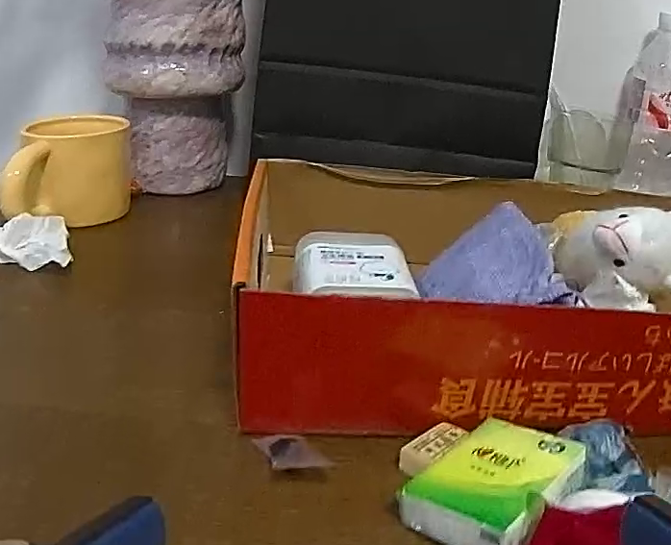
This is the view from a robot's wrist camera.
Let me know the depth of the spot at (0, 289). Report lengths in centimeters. I'd say 44.6 cm.
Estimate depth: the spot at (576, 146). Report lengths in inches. Approximately 27.8 in.
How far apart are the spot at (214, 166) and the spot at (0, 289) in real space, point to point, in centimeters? Approximately 27.9 cm.
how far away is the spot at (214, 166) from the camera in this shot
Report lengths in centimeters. The depth is 67.7 cm.
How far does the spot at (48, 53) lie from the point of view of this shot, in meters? 0.724 m.
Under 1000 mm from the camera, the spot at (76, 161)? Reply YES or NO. YES
